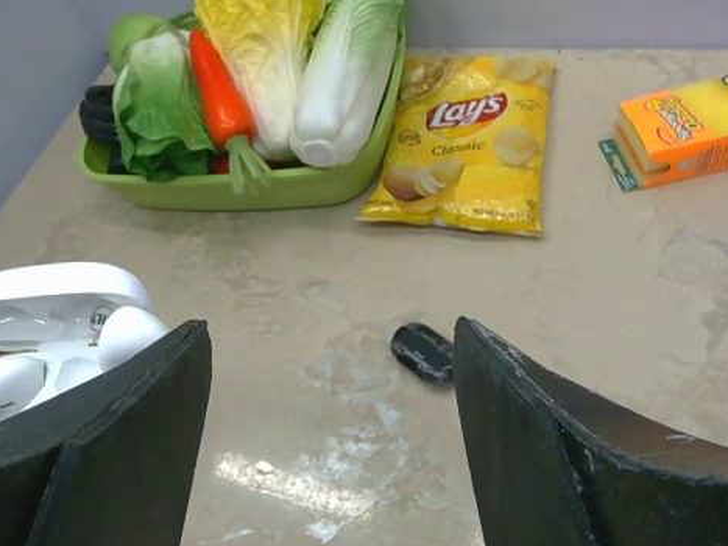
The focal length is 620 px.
required lateral move for the smooth white egg-shaped charging case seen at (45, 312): left
the small white earbud seen at (0, 386) offset from gripper (L/R): left: 75 mm
the smooth white egg-shaped charging case distance from viewpoint: 146 mm
